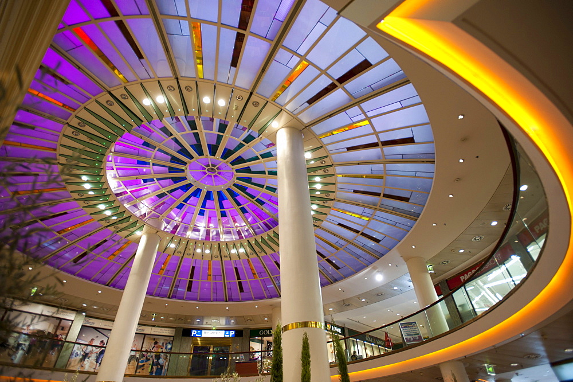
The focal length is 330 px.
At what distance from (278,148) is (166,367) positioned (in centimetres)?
1420

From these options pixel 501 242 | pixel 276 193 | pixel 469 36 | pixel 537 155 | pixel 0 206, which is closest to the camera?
pixel 0 206

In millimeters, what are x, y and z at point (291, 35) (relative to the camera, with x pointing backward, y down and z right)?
(-8570, -4065, 143)

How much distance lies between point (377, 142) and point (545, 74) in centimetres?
792

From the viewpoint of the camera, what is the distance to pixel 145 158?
44.5 feet

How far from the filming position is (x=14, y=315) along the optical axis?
138 cm

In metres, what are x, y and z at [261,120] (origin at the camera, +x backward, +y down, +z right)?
(-11.48, -2.47, -0.88)

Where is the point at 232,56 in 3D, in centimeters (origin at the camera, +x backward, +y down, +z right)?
(-936, -385, -153)

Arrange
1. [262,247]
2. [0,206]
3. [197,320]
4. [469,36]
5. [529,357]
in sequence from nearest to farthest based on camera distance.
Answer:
[0,206] → [469,36] → [529,357] → [262,247] → [197,320]

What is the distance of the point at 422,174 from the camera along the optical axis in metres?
12.7

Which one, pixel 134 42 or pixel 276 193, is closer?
pixel 134 42

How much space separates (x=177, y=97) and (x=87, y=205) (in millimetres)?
7985

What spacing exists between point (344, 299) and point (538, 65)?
20189 mm

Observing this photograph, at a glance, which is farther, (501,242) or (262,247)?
(262,247)

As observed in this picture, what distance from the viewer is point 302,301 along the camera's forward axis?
7.35 meters

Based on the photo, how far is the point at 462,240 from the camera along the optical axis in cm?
1622

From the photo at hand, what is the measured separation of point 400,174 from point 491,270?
5.00 meters

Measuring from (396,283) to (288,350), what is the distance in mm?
15076

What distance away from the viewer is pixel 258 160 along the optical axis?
45.7ft

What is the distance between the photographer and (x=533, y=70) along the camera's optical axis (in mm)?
3936

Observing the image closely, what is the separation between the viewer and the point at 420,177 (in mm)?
12773

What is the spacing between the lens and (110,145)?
12484 mm

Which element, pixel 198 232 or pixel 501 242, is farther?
pixel 198 232
